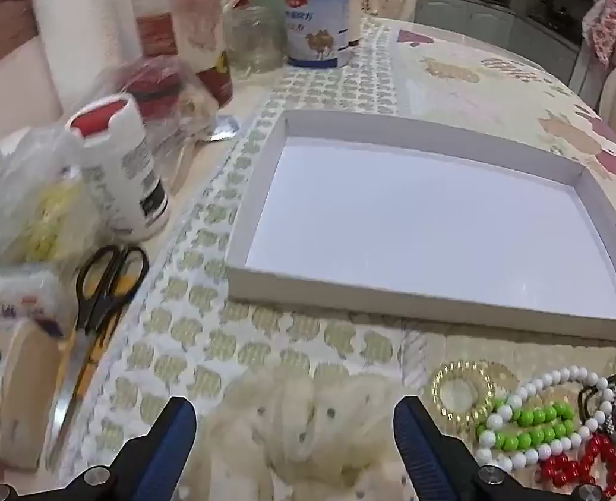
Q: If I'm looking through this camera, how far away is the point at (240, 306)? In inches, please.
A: 8.9 in.
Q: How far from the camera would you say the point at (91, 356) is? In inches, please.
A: 7.8 in.
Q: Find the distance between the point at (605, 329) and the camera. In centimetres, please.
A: 19.3 cm.
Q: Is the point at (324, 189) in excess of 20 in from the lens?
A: No.
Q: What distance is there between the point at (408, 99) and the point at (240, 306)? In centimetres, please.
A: 37.2 cm.
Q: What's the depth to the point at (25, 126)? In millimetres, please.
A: 280 mm.
